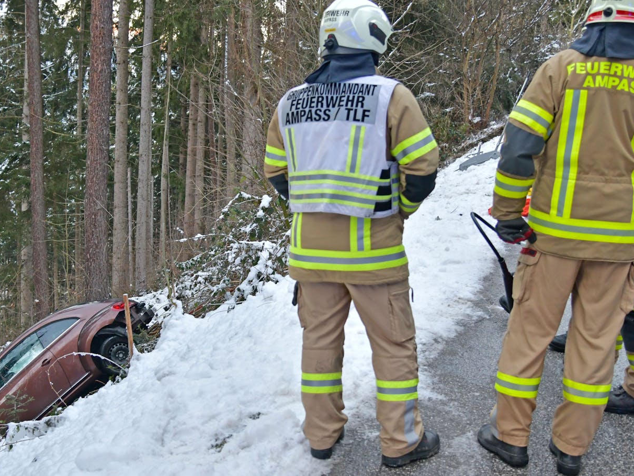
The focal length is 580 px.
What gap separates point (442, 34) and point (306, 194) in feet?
41.1

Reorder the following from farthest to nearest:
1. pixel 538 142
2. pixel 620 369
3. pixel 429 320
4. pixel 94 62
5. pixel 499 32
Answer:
1. pixel 499 32
2. pixel 94 62
3. pixel 429 320
4. pixel 620 369
5. pixel 538 142

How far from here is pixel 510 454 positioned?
292 cm

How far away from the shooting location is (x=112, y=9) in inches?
447

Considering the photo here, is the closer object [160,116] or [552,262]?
[552,262]

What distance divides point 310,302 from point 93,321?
18.1ft

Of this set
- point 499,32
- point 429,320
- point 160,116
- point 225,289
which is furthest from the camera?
point 160,116

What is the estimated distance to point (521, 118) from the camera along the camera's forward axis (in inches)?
104

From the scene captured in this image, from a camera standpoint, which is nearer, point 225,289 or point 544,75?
point 544,75

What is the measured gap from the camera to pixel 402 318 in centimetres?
285

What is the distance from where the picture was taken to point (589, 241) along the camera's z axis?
2.66 meters

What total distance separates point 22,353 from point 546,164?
24.0 ft

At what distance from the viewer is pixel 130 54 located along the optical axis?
18.5 meters

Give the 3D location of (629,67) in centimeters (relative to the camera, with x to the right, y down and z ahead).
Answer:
(134, -73, 254)

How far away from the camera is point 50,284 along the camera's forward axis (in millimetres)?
24957

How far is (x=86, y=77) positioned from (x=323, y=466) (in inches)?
955

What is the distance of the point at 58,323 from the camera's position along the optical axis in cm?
779

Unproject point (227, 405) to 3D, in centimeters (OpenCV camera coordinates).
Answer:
(-55, 102, 357)

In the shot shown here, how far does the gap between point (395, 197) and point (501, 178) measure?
50 cm

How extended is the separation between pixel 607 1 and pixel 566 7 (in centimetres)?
2037

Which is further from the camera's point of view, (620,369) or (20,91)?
(20,91)

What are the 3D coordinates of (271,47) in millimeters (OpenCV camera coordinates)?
(-743, -3072, 9450)

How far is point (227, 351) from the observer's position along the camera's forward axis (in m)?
4.46
